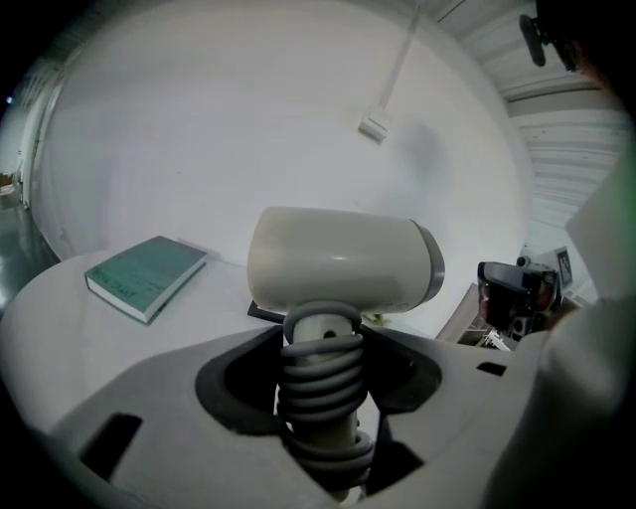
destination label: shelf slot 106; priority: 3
**camera distance: the spot at column 326, row 300 less than the spot at column 350, row 167? Answer yes or no.**
yes

**what depth is the spot at column 246, row 224 at
Reply in plain English.**
It's about 16.9 inches away.

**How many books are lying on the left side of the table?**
There is one book on the left side of the table.

**Kindly provide the distance between the spot at column 339, row 260 and the spot at column 317, row 149. Reply in plain English.**
Just about 17.1 inches.

**Which one's nearer, the spot at column 452, row 279 or the spot at column 339, row 260? Reply in plain English.**
The spot at column 339, row 260 is closer to the camera.

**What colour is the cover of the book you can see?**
Green

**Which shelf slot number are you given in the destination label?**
Slot 106

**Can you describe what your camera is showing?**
A wide-angle view of a pale cylindrical object with a grey cord coiled below it, in front of a white table with a book on it, with a white wall behind and dark equipment off to the right.

